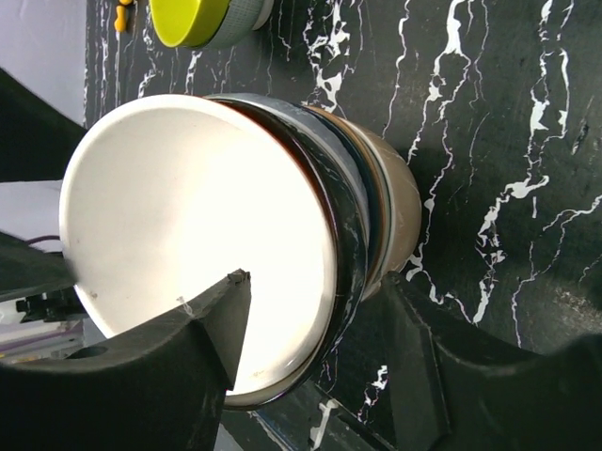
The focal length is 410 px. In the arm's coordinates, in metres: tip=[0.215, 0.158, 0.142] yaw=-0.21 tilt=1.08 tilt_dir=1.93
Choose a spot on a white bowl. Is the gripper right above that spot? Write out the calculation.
White bowl: at (190, 204)
Where the gripper would land: (472, 252)
Offset right in the image ≈ -0.062 m
Offset up in the image ≈ 0.028 m
Image right, in the arm's axes = (cos(yaw), sin(yaw)) = (cos(-0.21), sin(-0.21)) = (0.978, -0.208)
Image up, in the arm's axes = (-sin(yaw), cos(yaw)) = (0.208, 0.978)
Move = offset right · image right + offset up · image up = -0.062 · (0.978, -0.208) + 0.028 · (0.208, 0.978) = (-0.055, 0.040) m
Goal = tip + move = (0.215, 0.158) + (-0.055, 0.040) = (0.160, 0.198) m
Length of the move = √((-0.055)² + 0.040²) = 0.068 m
Lined up (within 0.02 m)? 0.068 ≥ 0.02, so no
